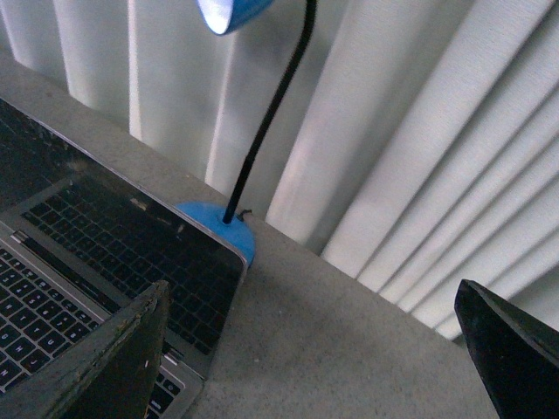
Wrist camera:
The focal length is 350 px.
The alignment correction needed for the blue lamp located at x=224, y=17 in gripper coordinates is 4.7 cm to the left and 6.8 cm up.
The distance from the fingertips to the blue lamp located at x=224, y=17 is 21.4 cm.
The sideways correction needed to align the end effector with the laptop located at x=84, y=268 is 22.1 cm to the left.
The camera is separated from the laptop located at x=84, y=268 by 37.4 cm.
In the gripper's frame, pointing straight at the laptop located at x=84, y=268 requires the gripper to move down.
